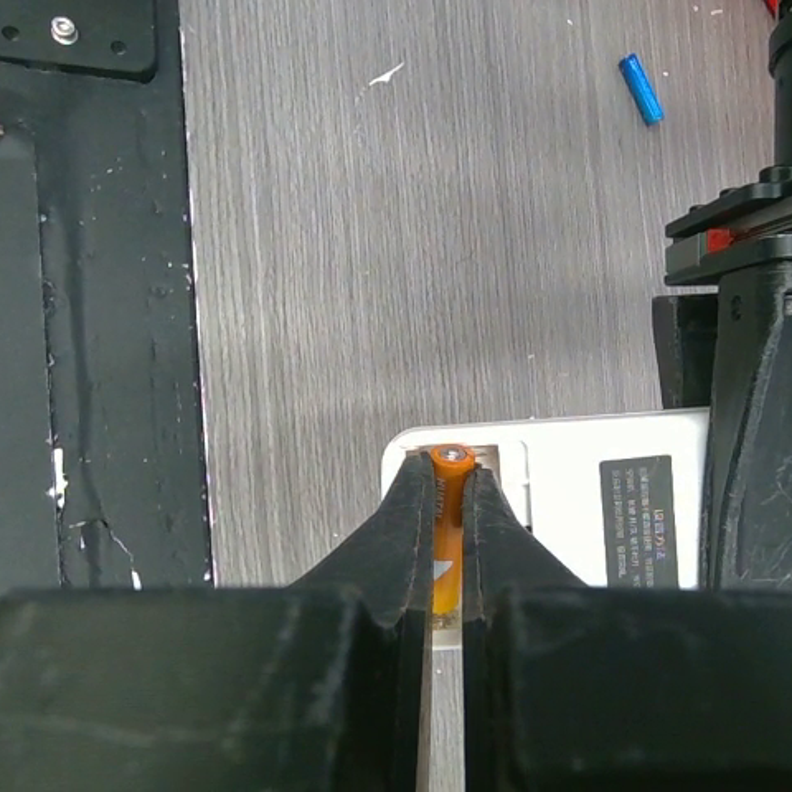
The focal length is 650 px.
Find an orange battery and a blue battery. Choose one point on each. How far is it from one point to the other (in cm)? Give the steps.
Orange battery: pixel (454, 471), depth ≈ 13.1 cm
Blue battery: pixel (642, 88), depth ≈ 39.0 cm
Offset in the image plane ≈ 23.1 cm
Depth offset = 39.0 − 13.1 = 25.9 cm
Distance = √(offset in the image plane² + depth offset²) = √(23.1² + 25.9²) = 34.7 cm
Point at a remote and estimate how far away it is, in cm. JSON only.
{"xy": [594, 495], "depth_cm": 14.8}
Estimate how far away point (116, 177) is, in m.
0.287
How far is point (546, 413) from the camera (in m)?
0.367
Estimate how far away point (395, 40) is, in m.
0.340
